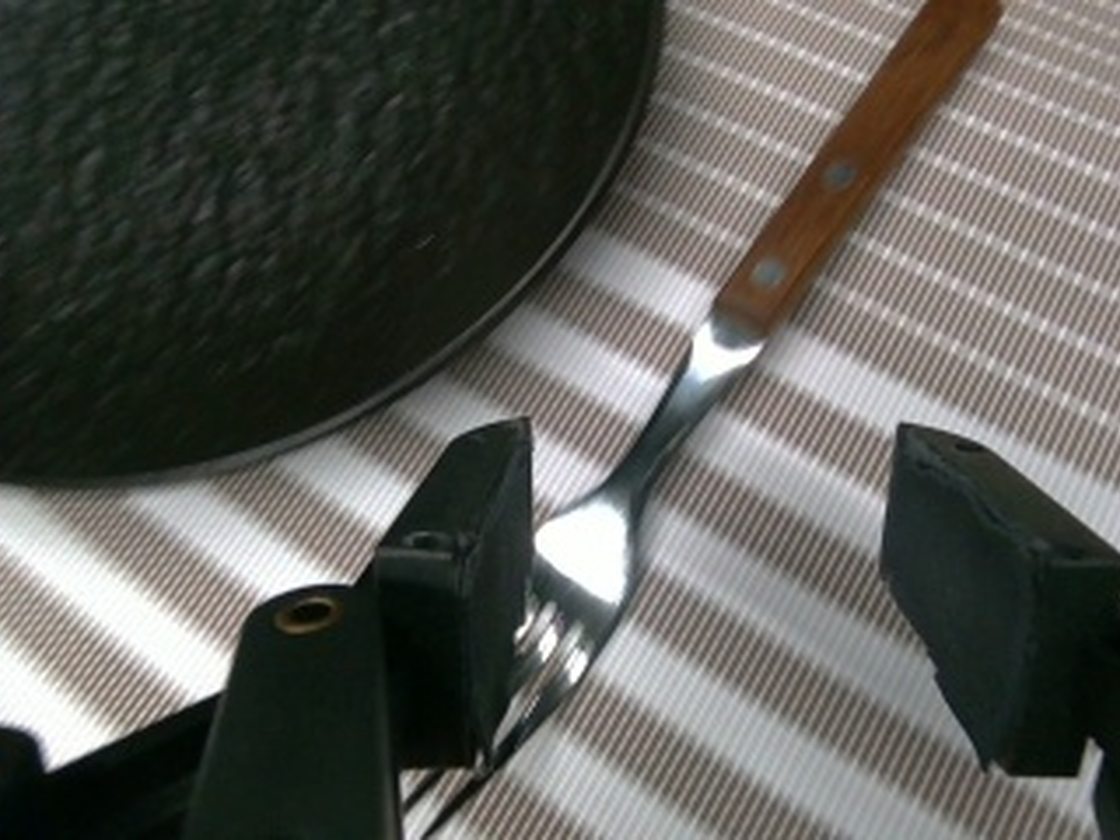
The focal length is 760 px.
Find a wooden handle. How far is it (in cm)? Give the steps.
Position in the image: (918, 75)
Edge pixels: (831, 139), (882, 176)
Size in pixels = sqrt((882 - 831)**2 + (176 - 139)**2) = 63 px
Actual size ~ 1.3 cm
Distance from the camera = focal length * actual size / size in pixels = 760 * 1.3 / 63 = 15.7 cm
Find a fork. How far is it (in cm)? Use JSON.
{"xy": [589, 558], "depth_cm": 14.8}
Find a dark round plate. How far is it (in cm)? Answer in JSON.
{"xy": [236, 197], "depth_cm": 17.4}
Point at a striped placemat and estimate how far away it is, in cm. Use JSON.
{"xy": [1086, 299], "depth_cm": 15.6}
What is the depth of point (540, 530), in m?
0.151
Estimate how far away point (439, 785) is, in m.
0.140
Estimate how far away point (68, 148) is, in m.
0.184
